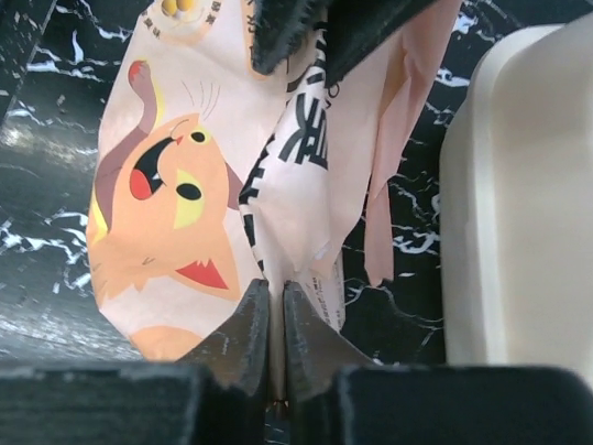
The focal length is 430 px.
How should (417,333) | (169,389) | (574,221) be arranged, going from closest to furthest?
(169,389) < (574,221) < (417,333)

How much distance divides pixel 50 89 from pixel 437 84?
28.9 cm

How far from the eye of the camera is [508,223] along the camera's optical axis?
0.240m

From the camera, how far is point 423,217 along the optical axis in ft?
1.083

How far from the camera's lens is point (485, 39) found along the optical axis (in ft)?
1.240

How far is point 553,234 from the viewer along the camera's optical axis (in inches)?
8.39

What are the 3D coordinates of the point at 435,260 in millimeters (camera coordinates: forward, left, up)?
(326, -104, -29)

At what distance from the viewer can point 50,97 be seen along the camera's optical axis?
281 mm

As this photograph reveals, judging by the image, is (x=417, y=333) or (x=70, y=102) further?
(x=417, y=333)

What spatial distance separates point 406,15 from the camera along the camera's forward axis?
5.60 inches

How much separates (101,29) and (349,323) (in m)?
0.268

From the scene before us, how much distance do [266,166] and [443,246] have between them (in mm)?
204

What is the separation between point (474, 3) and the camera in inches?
15.06

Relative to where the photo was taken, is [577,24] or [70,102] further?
[70,102]

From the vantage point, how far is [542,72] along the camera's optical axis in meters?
0.231

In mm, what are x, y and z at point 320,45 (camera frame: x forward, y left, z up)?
(148, -8, 60)

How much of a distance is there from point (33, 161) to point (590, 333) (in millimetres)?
322

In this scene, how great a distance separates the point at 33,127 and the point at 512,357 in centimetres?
31.9

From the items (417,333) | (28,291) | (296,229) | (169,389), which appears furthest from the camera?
(417,333)

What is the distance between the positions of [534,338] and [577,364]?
0.077 ft

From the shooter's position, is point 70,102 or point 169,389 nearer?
point 169,389

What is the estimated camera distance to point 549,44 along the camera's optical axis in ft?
0.793

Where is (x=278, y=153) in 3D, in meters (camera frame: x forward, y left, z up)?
(0.147, 0.006, 0.023)
